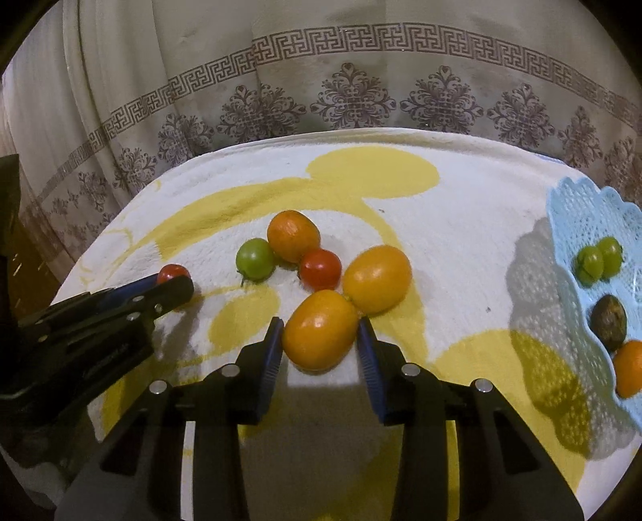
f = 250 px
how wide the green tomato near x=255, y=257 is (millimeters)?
28mm.
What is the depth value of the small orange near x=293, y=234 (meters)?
0.16m.
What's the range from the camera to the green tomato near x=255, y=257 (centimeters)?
17cm.
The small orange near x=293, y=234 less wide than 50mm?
Yes.
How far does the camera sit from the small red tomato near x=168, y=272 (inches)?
6in.
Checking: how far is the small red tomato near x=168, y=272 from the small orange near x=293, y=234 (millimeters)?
93mm.
